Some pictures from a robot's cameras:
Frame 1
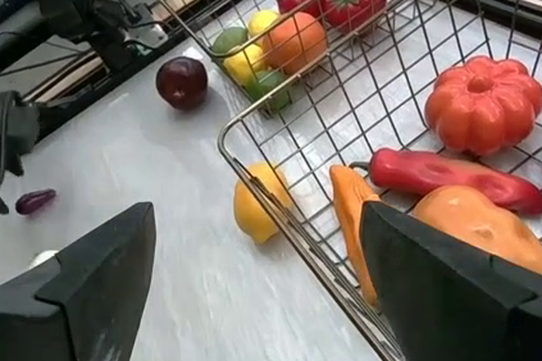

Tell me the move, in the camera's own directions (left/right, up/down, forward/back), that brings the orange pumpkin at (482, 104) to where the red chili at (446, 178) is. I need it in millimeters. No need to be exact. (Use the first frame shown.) Left: 24 millimeters, down: 57 millimeters, forward: 7 millimeters
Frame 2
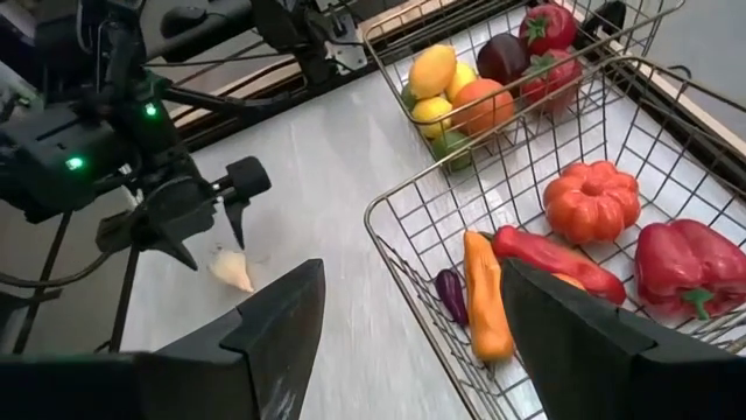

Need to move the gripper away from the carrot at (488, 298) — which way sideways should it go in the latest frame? Left
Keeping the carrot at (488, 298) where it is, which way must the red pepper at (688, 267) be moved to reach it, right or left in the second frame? Left
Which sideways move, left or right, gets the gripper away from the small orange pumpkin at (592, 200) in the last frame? Left
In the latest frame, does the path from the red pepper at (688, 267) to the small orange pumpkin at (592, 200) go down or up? Up
